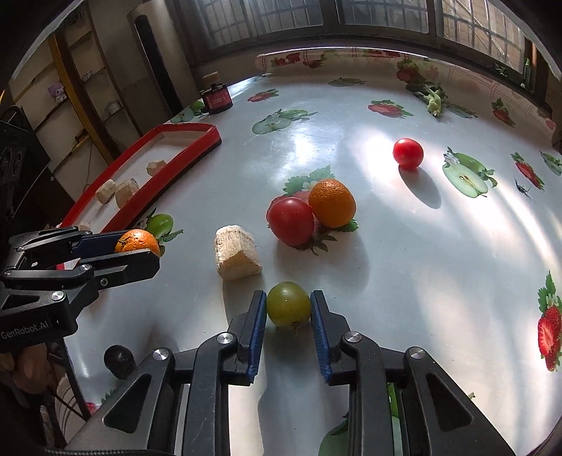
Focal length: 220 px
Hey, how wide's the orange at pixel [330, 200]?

roughly 1.2 in

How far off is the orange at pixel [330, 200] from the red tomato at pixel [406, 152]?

roughly 4.1 in

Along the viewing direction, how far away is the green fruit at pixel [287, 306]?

roughly 4.3 in

